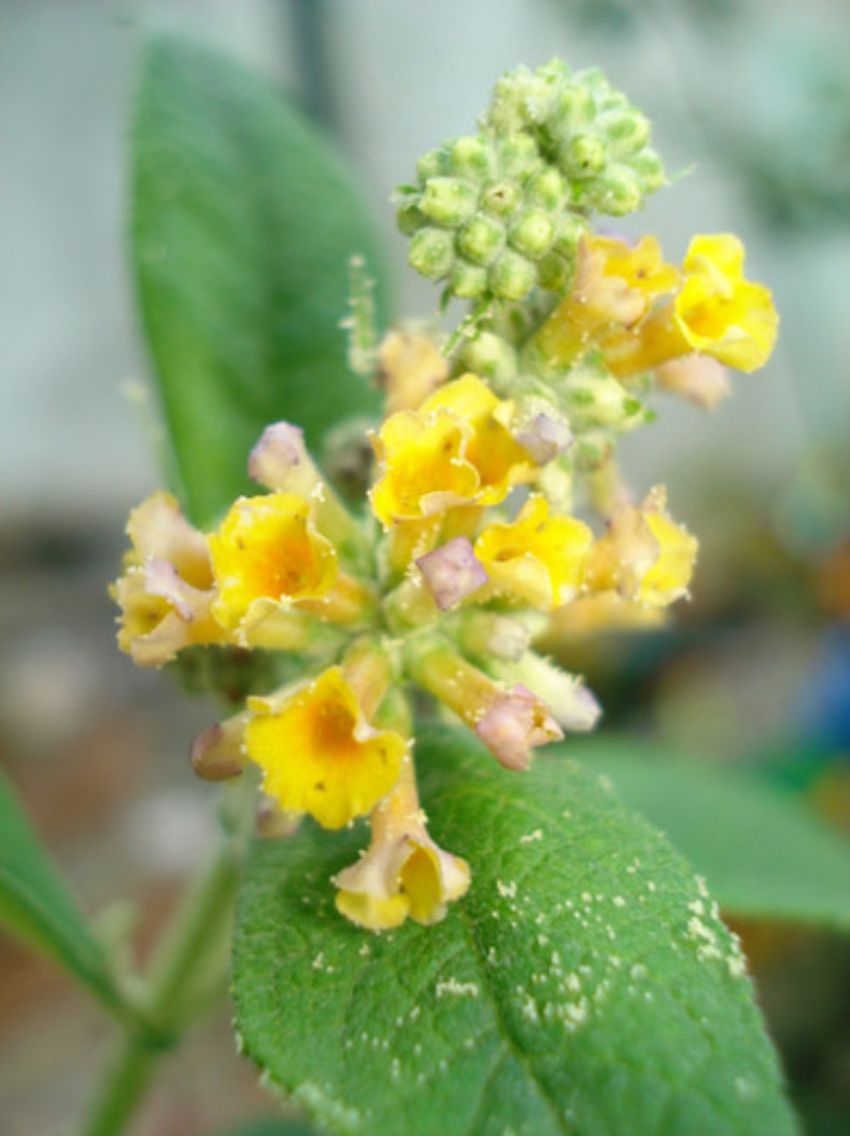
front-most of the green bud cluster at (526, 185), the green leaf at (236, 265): the green bud cluster
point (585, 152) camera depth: 9 centimetres
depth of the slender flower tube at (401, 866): 9 centimetres
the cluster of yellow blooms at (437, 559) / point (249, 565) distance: 1 centimetre
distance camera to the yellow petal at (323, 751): 9 centimetres
